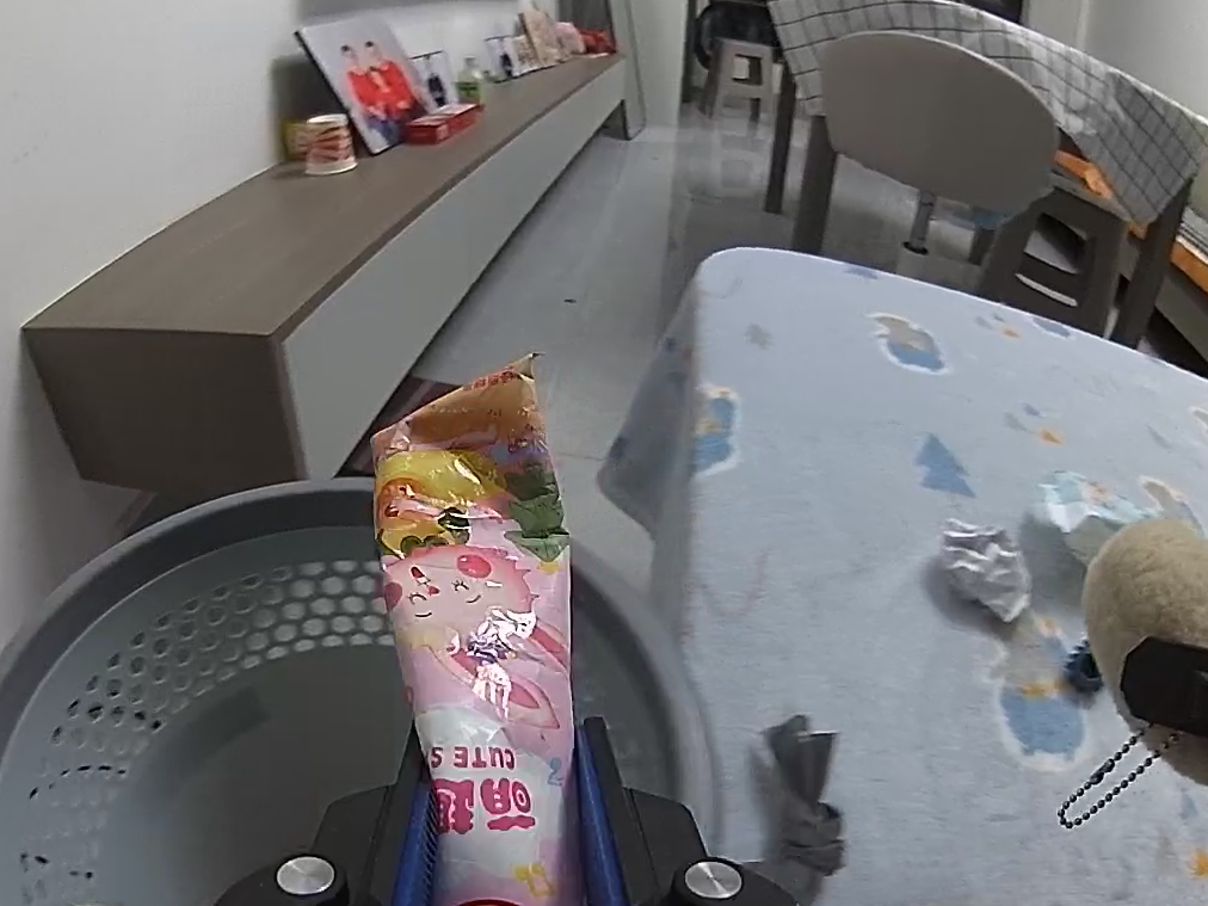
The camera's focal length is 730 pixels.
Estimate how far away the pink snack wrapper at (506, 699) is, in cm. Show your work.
True size ≈ 2.5 cm
Edges: (411, 702), (572, 697)
Size in the image = √((572 - 411)² + (702 - 697)²) = 161 px
Depth = focal length × true size / size in the image = 730 × 2.5 / 161 = 11.3 cm
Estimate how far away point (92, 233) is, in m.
0.666
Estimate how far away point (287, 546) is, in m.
0.307
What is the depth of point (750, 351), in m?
0.429
